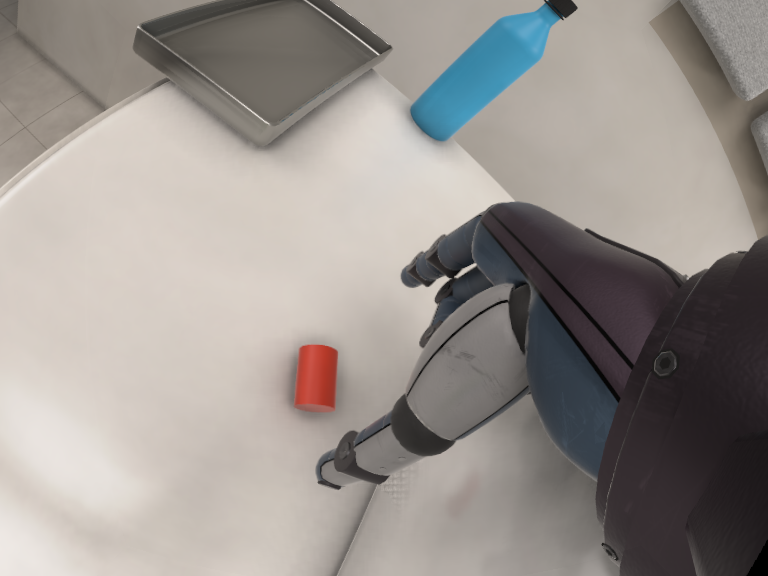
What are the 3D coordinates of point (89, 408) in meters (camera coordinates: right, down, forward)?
(-0.134, 0.055, 0.131)

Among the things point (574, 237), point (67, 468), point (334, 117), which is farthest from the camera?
point (334, 117)

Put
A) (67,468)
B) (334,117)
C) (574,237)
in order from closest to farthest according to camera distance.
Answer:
1. (574,237)
2. (67,468)
3. (334,117)

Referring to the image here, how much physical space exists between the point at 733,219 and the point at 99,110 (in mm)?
1948

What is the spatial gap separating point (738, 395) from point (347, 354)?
214mm

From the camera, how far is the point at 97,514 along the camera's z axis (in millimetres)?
112

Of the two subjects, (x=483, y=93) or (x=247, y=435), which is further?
(x=483, y=93)

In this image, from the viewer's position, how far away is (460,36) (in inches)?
24.24

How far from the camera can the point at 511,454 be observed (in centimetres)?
14.0

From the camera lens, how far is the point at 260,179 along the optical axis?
0.243m

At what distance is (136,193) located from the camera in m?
0.184

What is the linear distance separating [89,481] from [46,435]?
0.028 m

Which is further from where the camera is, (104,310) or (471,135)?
(471,135)

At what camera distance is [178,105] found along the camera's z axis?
0.733 ft

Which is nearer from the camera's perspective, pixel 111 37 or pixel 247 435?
pixel 247 435

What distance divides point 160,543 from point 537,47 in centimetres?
46.3

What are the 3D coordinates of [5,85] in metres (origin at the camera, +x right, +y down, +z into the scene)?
(-1.392, -0.745, 0.751)

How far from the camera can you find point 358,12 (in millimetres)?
633

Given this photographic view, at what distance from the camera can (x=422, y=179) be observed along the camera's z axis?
359 mm

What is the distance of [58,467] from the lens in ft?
0.361

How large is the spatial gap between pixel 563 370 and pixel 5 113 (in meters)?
1.621

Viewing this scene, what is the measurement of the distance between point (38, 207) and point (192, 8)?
0.720ft

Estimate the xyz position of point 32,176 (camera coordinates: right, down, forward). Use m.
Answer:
(-0.200, -0.063, 0.144)
